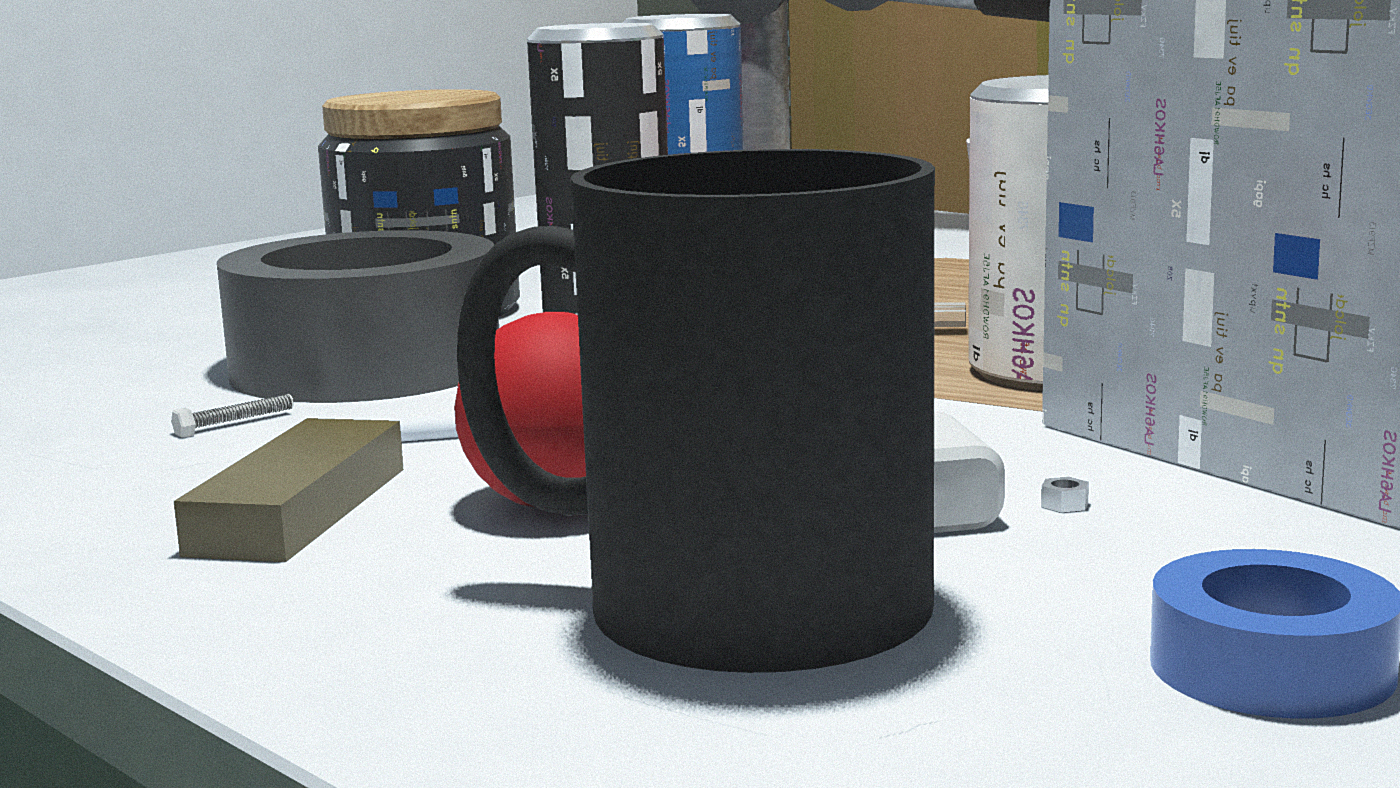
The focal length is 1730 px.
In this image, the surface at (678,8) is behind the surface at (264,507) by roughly 422.5 cm.
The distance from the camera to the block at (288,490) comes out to 49.3 cm.
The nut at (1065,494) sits 50.2 cm from the camera.
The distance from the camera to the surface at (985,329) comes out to 64.4 cm.
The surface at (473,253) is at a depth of 68.5 cm.
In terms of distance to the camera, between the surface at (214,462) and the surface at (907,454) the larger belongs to the surface at (214,462).
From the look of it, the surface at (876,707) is 38.0 cm from the camera.
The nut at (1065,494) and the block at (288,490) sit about 22.4 cm from each other.
